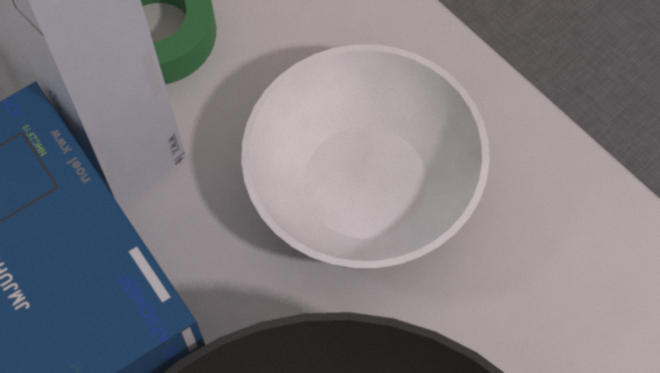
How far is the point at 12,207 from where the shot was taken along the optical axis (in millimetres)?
477

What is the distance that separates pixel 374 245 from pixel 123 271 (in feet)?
0.413

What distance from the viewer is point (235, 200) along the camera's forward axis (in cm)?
57.1

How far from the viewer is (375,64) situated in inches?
22.30

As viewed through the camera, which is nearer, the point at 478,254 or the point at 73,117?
the point at 73,117

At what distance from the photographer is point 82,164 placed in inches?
19.04

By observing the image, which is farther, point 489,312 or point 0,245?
point 489,312

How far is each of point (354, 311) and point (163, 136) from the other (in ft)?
0.353

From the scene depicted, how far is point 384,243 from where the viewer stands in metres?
0.553

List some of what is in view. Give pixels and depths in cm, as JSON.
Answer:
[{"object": "bowl", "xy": [365, 156], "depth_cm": 57.3}]

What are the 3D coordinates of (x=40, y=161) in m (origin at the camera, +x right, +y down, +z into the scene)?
(-0.106, -0.009, 0.485)

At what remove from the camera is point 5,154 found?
486mm

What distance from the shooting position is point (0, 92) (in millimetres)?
595

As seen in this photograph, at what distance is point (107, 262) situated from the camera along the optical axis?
0.468m

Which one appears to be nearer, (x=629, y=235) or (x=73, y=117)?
(x=73, y=117)

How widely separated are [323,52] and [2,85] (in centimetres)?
14.6

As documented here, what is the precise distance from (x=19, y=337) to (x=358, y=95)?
0.192 meters

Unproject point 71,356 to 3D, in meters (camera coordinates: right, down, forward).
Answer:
(-0.089, 0.058, 0.454)
